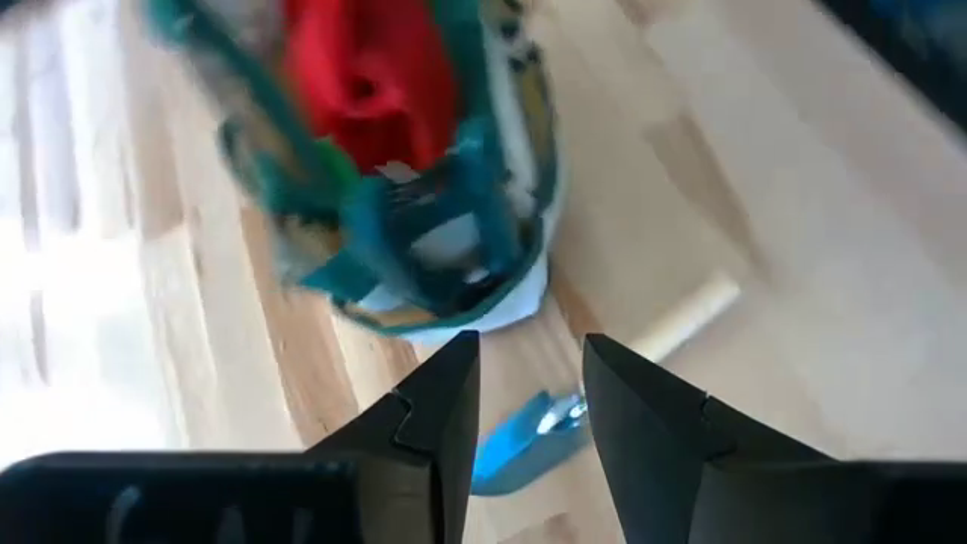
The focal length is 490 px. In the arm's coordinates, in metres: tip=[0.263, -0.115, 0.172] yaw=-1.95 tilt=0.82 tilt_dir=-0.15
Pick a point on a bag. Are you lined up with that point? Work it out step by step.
Bag: pixel (408, 197)
Spot straight below the gripper: (581, 445)
Gap right in the image ~ -0.042 m
Gap up in the image ~ 0.065 m
Image right, in the arm's axes = (cos(yaw), sin(yaw)) = (cos(-1.95), sin(-1.95)) = (-0.370, -0.929)
Image up, in the arm's axes = (-sin(yaw), cos(yaw)) = (0.929, -0.370)
Move = gap right * image right + gap up * image up = -0.042 * (-0.370, -0.929) + 0.065 * (0.929, -0.370) = (0.076, 0.015) m
Goal = tip + move = (0.263, -0.115) + (0.076, 0.015) = (0.339, -0.100) m
Distance to move = sqrt(0.076**2 + 0.015**2) = 0.077 m
Lined up (within 0.02 m)? 0.077 >= 0.02, so no
